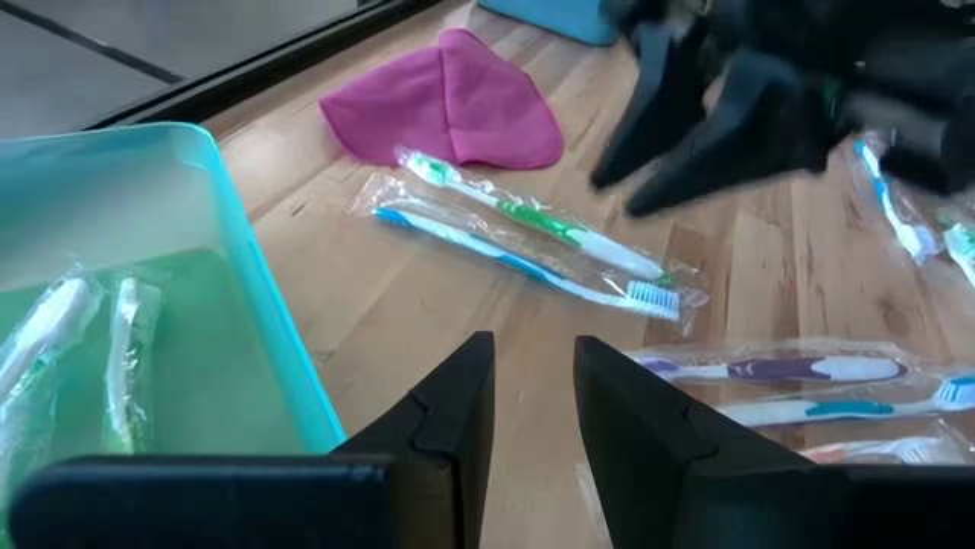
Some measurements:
**Question:** How far left or right should I steer the arm to line up with the toothbrush located at (x=655, y=302) in cm?
**Answer:** 8.2 cm right

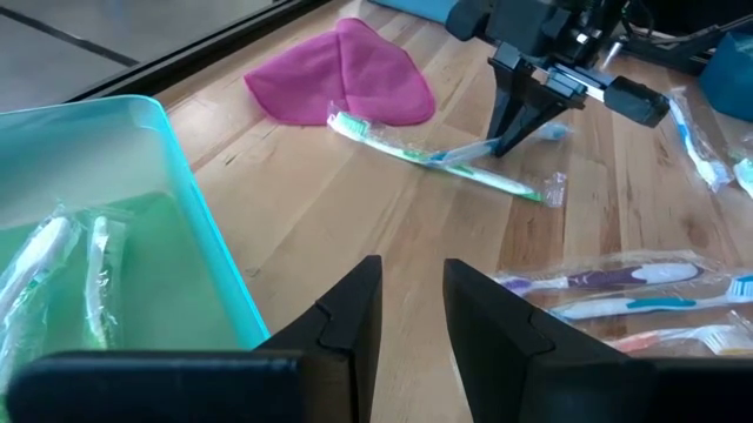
**Question:** How far left or right should I steer the arm to line up with the toothbrush located at (x=590, y=309) in cm?
**Answer:** 12.3 cm right

